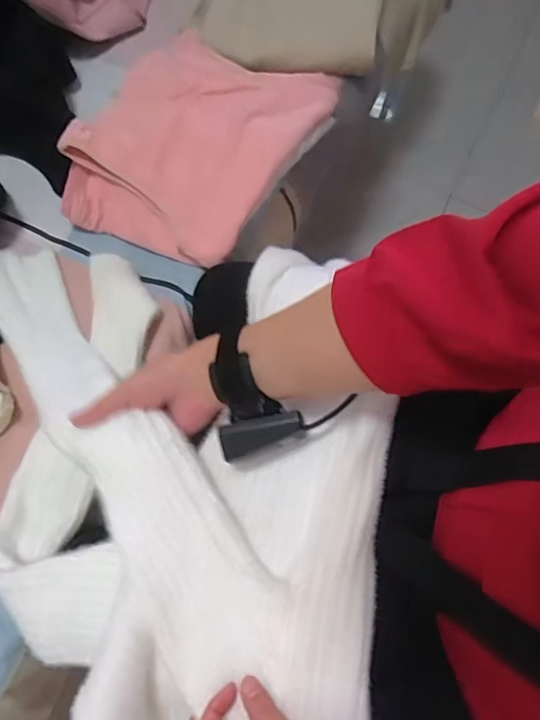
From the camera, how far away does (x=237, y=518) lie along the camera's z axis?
0.420m

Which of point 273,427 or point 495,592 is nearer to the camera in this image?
point 495,592

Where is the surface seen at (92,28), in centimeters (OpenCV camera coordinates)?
(-26.5, -48.3, 78.6)

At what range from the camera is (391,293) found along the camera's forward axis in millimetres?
325

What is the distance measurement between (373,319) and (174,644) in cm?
27.7

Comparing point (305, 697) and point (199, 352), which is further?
point (199, 352)

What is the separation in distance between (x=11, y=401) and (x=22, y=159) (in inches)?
14.88

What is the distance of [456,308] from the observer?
0.303m

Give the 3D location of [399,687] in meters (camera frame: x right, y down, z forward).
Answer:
(0.104, 0.267, 0.412)

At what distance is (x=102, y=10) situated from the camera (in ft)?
2.558

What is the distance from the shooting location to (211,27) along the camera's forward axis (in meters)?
0.858

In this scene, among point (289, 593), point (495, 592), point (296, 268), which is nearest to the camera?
point (495, 592)

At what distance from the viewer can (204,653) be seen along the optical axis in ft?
1.208

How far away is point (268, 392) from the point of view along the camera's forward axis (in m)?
0.408

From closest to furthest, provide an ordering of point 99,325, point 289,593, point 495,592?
point 495,592, point 289,593, point 99,325

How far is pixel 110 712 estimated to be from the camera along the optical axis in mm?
346

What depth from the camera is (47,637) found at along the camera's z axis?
0.415 meters

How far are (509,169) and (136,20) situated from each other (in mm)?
884

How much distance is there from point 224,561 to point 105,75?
2.444 feet

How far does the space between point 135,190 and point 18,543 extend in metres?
0.430

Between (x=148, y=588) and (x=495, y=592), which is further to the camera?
(x=148, y=588)

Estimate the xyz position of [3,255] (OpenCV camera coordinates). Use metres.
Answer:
(-0.336, -0.127, 0.640)

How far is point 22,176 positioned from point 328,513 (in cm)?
63.7
